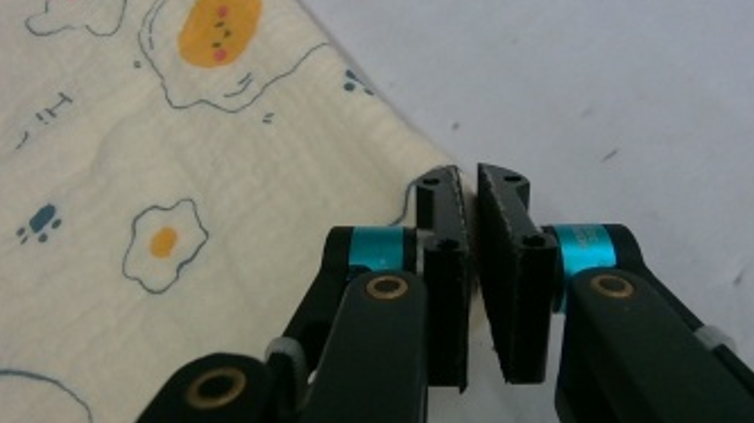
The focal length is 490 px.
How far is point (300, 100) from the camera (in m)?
0.161
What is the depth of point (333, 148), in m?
0.146
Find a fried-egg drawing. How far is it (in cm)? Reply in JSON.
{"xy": [168, 234], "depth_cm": 15.3}
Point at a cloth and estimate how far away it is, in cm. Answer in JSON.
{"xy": [168, 134], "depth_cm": 17.1}
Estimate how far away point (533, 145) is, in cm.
13.8
